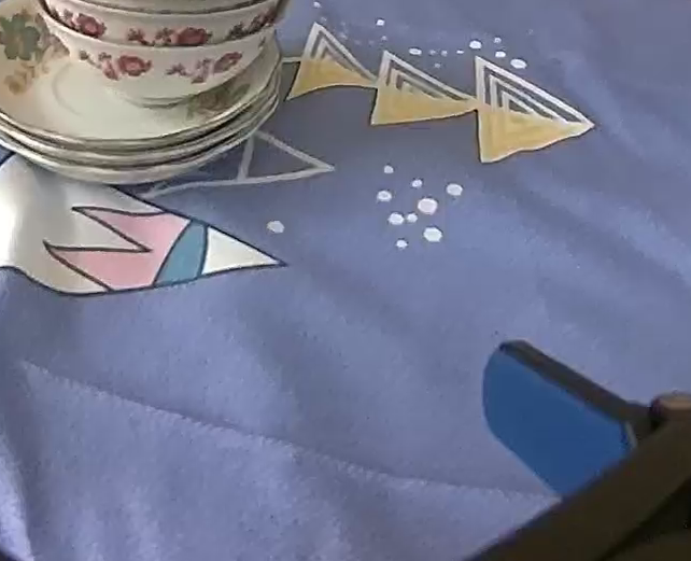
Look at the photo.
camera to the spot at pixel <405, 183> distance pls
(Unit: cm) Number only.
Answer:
28.7
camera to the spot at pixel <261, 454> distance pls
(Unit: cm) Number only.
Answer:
20.0
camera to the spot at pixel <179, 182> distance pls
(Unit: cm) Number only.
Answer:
26.9
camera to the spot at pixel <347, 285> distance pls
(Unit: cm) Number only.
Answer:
24.9
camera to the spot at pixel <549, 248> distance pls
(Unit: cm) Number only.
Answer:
27.5
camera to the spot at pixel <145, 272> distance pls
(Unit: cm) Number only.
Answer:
23.8
